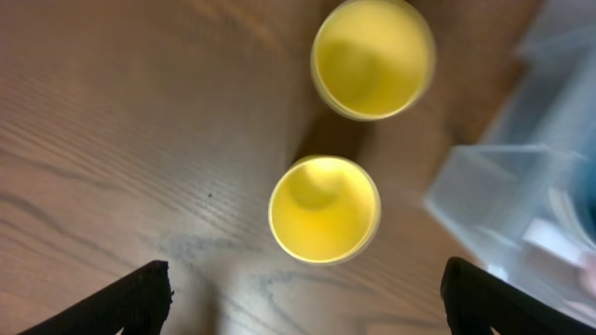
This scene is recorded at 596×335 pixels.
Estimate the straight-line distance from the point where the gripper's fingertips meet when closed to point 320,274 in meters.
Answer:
0.228

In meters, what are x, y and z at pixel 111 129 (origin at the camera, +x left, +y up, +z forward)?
(0.173, 0.035, 0.275)

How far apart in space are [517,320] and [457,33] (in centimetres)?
28.0

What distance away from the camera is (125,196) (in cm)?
28.7

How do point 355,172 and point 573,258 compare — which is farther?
point 573,258

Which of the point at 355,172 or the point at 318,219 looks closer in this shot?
the point at 355,172

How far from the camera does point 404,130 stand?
0.939 ft

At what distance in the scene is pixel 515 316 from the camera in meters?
0.061

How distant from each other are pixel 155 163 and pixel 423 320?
32.0 cm

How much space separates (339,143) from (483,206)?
158mm

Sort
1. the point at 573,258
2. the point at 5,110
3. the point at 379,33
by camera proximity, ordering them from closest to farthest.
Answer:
the point at 379,33 → the point at 5,110 → the point at 573,258

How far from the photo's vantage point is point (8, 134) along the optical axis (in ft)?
0.892

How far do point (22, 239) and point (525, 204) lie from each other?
495 mm

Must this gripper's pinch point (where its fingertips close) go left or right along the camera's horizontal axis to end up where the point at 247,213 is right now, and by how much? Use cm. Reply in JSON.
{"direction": "left", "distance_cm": 5.1}

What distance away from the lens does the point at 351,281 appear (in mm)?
312

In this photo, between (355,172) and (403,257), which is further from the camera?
(403,257)

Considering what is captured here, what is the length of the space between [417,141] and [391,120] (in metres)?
0.033

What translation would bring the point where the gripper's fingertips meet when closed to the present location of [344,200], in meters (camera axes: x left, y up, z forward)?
(-0.041, 0.004, 0.179)

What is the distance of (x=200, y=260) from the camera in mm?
301

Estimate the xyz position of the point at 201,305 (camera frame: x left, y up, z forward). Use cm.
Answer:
(10.2, -14.2, 31.0)

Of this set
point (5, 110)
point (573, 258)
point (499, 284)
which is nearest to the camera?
point (499, 284)

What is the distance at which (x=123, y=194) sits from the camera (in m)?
0.286

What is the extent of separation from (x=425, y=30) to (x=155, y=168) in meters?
0.279

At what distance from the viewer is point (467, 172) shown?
0.292 metres

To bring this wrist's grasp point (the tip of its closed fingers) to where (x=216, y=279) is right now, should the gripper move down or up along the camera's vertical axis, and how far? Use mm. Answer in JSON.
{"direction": "down", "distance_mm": 80}

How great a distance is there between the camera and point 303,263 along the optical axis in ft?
1.005

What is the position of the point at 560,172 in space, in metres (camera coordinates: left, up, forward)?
(-0.241, -0.004, 0.277)
